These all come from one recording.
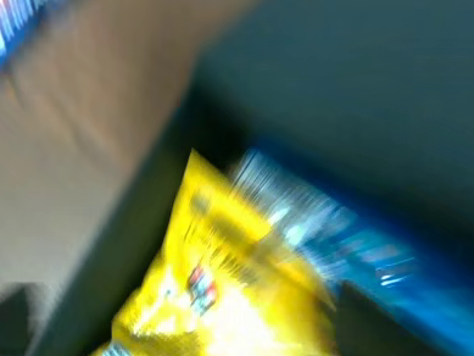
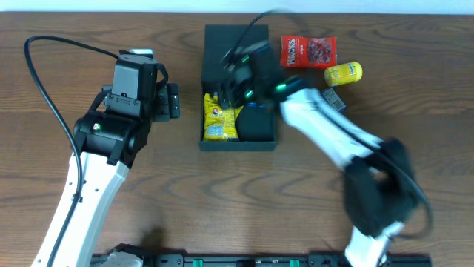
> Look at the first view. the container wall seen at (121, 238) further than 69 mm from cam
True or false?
true
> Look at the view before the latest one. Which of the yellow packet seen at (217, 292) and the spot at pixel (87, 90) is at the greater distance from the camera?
the spot at pixel (87, 90)
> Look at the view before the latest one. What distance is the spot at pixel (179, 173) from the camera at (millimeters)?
approximately 172 mm
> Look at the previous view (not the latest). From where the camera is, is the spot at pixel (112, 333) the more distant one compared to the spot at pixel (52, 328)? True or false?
true
